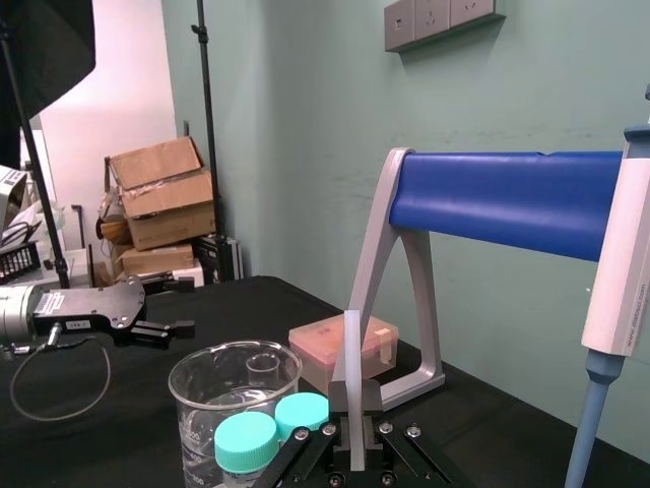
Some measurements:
Compute the depth of the spot at pixel (310, 400) in camera coordinates. Report lengths in mm.
244 millimeters
What's the distance to the spot at pixel (110, 279) from the camera position, in mm?
2452 millimeters
How far does the camera sit from the spot at pixel (341, 75), in mm?
1044 millimeters
what is distance of the spot at pixel (155, 195) to the camera
Report lengths in mm.
1758 millimeters
How far into the scene is the spot at pixel (38, 65), counting from the camera, in mm?
1072 millimeters
How far back from the lens is the spot at pixel (117, 473), in mm?
349 millimeters
